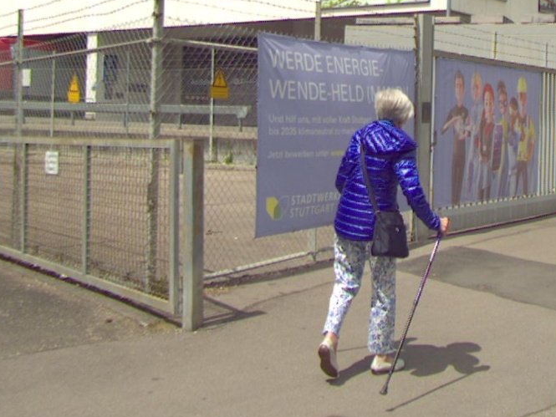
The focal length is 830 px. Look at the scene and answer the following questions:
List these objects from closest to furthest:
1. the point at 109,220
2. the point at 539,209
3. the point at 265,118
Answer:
1. the point at 109,220
2. the point at 265,118
3. the point at 539,209

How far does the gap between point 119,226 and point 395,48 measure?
3.58 metres

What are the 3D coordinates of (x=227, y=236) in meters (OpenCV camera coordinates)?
(-0.55, 0.28, 9.35)

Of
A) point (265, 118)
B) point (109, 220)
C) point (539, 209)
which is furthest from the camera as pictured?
point (539, 209)

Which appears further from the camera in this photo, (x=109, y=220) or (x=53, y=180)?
(x=53, y=180)

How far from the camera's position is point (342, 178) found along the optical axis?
4.85 meters

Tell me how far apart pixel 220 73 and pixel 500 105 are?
5.04 meters

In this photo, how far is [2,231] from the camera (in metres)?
8.39

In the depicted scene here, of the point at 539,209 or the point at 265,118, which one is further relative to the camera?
the point at 539,209

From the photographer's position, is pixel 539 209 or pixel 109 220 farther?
pixel 539 209

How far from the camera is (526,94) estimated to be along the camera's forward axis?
1089 cm

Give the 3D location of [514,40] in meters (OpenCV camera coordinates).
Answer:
(4.14, -2.81, 14.08)

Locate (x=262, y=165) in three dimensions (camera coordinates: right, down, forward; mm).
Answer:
(-124, -349, 6874)

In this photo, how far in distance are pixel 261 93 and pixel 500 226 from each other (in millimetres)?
4543

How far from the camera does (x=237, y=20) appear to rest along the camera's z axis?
3567cm

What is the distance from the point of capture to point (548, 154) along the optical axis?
1159 centimetres

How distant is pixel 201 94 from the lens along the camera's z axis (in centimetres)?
638

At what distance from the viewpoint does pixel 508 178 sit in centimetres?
1059

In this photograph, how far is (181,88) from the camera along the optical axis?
6187 mm

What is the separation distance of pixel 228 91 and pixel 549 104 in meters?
6.56

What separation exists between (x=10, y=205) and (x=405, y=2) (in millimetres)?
24263

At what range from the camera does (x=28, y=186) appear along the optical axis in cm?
776

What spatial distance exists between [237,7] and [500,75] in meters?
26.6
